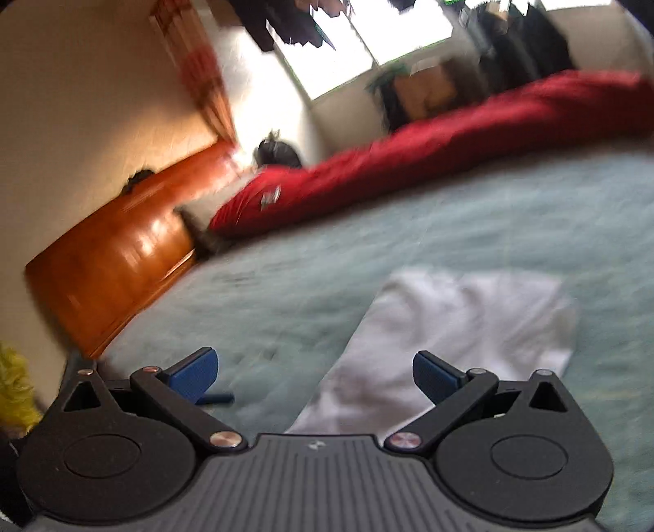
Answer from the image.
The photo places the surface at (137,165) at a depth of 5 ft.
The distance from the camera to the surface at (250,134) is 7 ft.
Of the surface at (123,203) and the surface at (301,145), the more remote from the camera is the surface at (301,145).
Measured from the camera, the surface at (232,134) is 6 ft away.
